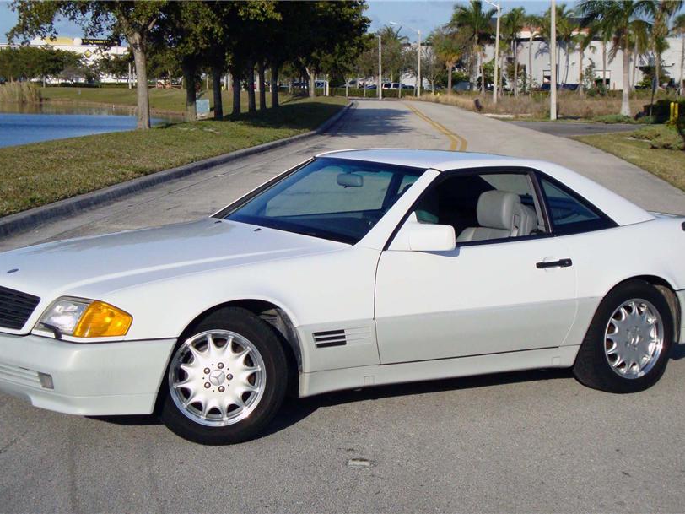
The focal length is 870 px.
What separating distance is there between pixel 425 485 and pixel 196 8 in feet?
74.7

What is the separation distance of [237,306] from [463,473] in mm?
1421

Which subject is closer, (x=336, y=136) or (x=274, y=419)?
(x=274, y=419)

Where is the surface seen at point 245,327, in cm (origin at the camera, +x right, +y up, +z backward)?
(-50, -36, -447)

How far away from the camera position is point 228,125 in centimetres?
2996

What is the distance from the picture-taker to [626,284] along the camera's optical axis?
5.49m

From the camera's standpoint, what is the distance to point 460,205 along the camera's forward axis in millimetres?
5830

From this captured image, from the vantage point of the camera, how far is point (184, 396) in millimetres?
4471

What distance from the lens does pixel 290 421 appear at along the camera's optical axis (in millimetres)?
4917

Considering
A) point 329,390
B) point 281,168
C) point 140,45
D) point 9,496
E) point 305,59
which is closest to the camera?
point 9,496

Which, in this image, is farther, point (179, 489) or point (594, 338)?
point (594, 338)

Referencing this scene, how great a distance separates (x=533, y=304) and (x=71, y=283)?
8.62 ft

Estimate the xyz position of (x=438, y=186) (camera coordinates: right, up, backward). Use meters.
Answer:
(0.60, 0.45, -5.49)

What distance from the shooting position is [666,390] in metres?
5.74

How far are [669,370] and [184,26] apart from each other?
23.3 meters

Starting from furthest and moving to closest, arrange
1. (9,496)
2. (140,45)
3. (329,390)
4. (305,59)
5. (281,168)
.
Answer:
(305,59), (140,45), (281,168), (329,390), (9,496)

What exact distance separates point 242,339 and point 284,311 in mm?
272

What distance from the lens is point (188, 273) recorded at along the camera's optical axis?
14.6 ft

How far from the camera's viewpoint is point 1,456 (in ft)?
14.2

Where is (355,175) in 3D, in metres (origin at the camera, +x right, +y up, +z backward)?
(0.09, 0.54, -5.70)

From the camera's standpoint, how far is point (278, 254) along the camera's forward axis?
4.75 meters

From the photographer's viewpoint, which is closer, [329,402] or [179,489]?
[179,489]

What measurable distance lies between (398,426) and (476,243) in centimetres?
118
